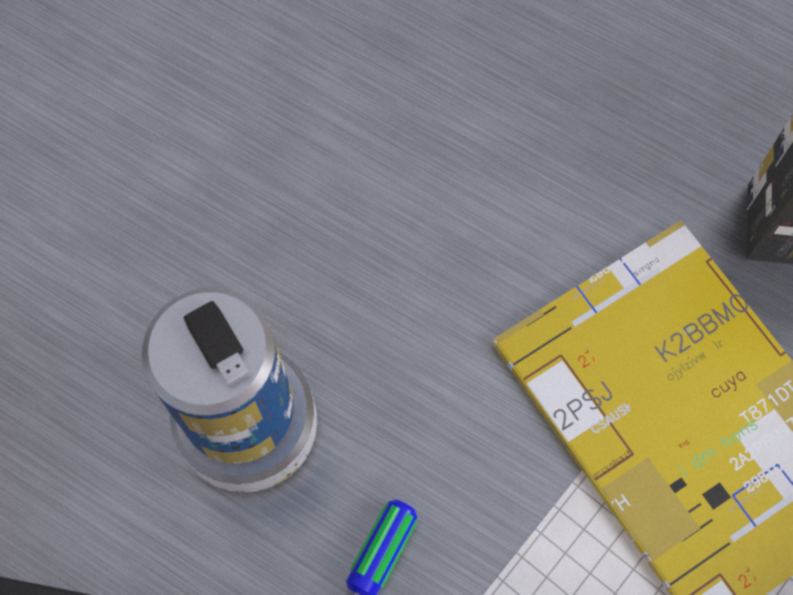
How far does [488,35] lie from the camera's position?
0.845 m

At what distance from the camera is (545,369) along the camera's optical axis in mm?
755

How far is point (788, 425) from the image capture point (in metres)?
0.743

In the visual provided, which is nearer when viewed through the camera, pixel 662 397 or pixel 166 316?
pixel 166 316

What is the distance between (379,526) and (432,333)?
12.9 centimetres

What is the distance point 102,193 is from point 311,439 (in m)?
0.220

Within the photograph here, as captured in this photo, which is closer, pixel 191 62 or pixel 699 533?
pixel 699 533

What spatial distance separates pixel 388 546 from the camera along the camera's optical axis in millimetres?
710

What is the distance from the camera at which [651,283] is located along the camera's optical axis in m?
0.773

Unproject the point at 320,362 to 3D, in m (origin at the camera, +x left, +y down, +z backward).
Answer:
(0.048, 0.040, -0.768)

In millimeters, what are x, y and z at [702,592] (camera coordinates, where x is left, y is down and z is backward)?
(-176, 170, -710)

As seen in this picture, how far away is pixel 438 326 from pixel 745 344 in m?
0.190

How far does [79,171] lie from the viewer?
31.99 inches

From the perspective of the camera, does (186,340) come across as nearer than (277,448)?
Yes

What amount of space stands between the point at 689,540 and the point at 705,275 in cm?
16.7

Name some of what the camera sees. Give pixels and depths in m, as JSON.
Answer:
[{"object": "can", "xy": [204, 391], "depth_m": 0.600}]

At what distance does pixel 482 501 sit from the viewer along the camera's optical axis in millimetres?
739

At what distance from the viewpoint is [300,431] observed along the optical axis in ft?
2.354
